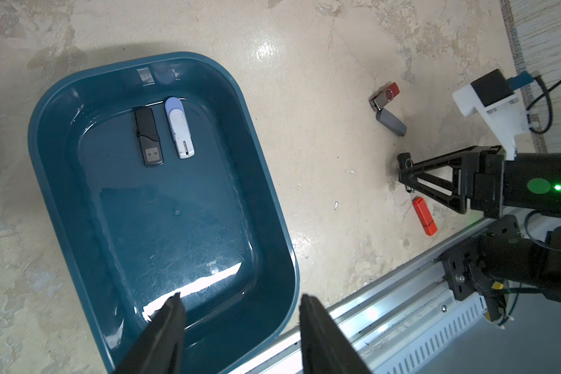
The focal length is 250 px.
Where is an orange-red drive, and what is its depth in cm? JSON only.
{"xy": [419, 203], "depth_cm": 37.6}
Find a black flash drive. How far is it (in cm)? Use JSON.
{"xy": [147, 132], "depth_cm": 24.6}
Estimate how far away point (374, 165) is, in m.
0.359
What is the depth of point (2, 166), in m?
0.214
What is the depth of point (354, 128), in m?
0.352
